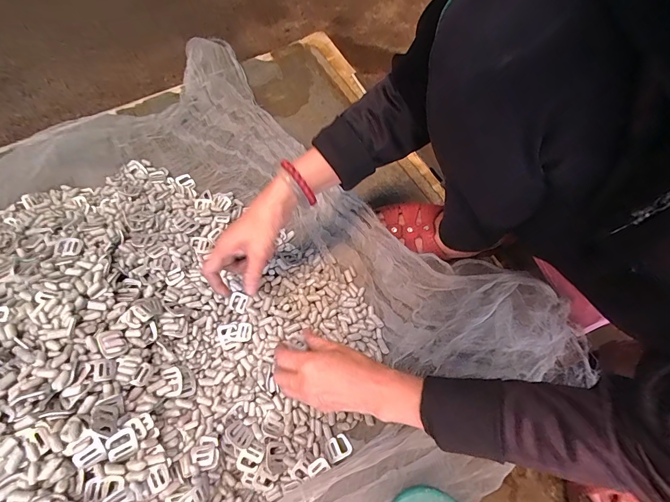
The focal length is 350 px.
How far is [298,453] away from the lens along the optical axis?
1.418ft

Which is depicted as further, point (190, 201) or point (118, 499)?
point (190, 201)

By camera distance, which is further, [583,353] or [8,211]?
[8,211]

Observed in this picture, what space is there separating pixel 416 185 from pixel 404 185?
22 millimetres

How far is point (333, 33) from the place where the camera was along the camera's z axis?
3.435 ft

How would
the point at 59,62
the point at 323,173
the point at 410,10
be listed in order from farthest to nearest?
the point at 410,10
the point at 59,62
the point at 323,173

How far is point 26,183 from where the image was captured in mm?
599

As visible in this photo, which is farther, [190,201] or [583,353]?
[190,201]

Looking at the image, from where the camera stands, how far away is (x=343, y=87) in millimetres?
726

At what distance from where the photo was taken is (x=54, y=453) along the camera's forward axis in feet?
1.098

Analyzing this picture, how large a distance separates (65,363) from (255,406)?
0.211m

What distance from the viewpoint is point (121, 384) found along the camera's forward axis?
38.6 cm

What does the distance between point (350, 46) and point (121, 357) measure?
993 millimetres

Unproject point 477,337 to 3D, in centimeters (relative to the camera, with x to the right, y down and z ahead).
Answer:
(18.5, 11.3, 45.7)

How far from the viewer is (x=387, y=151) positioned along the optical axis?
1.338 ft

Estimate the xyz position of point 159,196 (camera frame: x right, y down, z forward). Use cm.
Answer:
(-28.7, -9.0, 57.4)

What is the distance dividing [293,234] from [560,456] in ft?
1.373

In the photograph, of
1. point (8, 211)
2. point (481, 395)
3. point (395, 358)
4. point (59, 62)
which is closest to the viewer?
point (481, 395)

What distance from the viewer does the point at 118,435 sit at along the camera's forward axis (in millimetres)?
356

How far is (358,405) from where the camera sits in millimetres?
357

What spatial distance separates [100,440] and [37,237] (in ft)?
1.015

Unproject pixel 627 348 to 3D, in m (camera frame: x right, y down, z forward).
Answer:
(0.373, 0.124, 0.448)

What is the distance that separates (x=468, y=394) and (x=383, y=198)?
353mm
